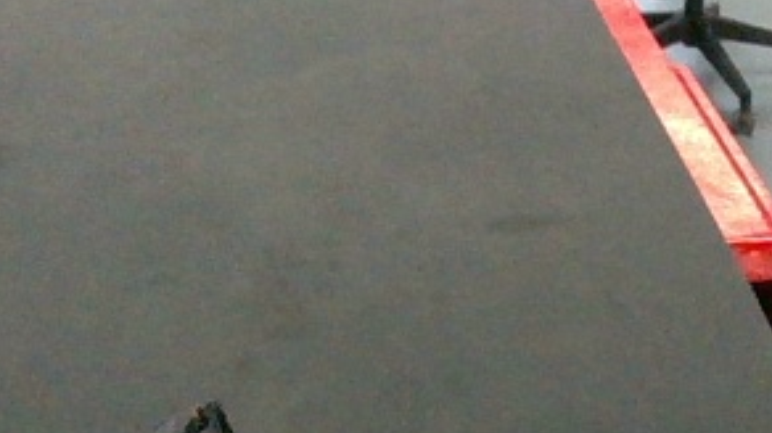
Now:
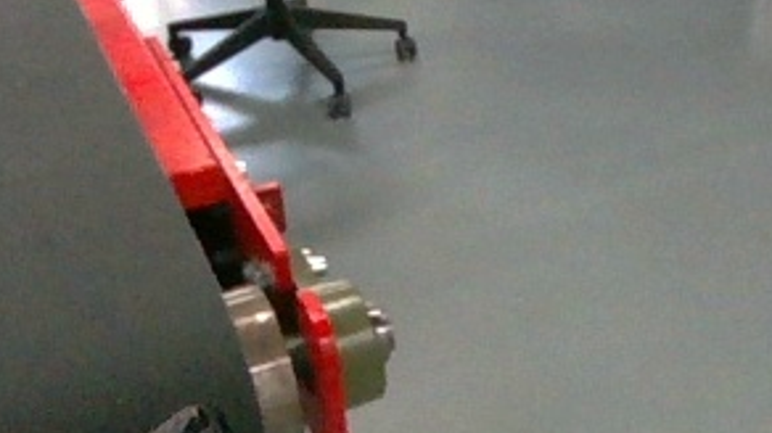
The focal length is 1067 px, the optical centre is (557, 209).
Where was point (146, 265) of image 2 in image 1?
[718, 349]
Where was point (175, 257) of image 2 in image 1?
[749, 346]
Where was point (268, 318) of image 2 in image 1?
out of view
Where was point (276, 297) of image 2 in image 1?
out of view
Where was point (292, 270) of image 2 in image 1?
out of view
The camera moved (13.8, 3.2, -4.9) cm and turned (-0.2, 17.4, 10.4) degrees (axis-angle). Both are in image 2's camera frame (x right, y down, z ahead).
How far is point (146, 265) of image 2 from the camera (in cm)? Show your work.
In image 1: (718, 349)
Lens distortion: small
With the camera's turn undone = (718, 349) rotated by (0.2, -17.4, -10.4) degrees = (416, 343)
Disparity in x = 416 − 146 = 270 px
Pixels from centre = 416 − 557 = -141 px
Depth = (focal length × move right − pixels from centre × move ahead) / disparity = (1067 × 13.8 − (-141) × (-4.9)) / 270 = (14724.6 − 690.9) / 270 = 14033.7 / 270 = 52.0 cm
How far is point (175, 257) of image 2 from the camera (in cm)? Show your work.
In image 1: (749, 346)
Lens distortion: small
With the camera's turn undone = (749, 346) rotated by (0.2, -17.4, -10.4) degrees = (445, 334)
Disparity in x = 445 − 175 = 270 px
Pixels from centre = 445 − 557 = -112 px
Depth = (focal length × move right − pixels from centre × move ahead) / disparity = (1067 × 13.8 − (-112) × (-4.9)) / 270 = (14724.6 − 548.8) / 270 = 14175.8 / 270 = 52.5 cm
